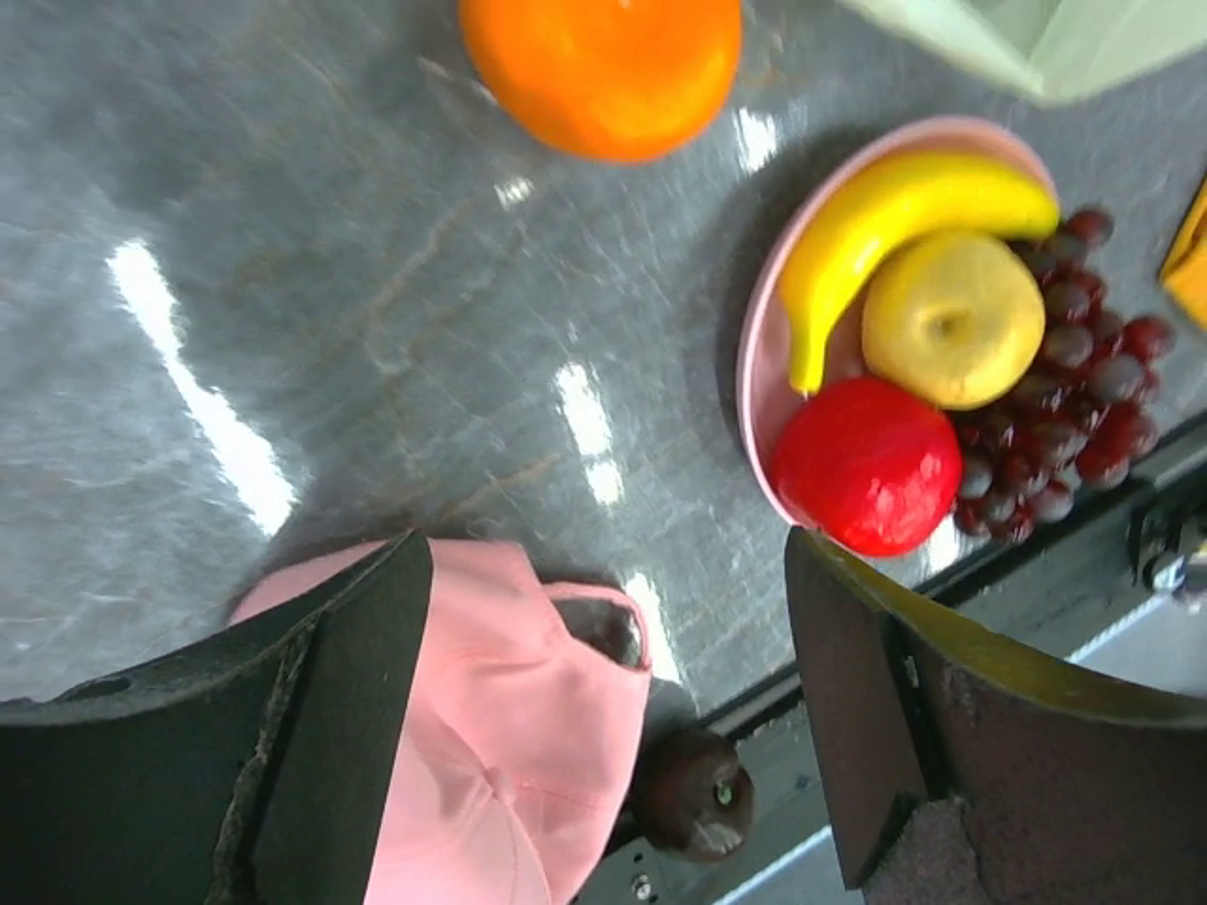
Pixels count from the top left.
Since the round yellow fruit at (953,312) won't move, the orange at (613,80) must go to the right in the image to meet it.
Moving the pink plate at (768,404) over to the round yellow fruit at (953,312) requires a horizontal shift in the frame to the right.
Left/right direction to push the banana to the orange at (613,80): left.
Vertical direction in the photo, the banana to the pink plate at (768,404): down.
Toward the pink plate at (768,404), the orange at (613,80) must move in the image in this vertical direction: down.
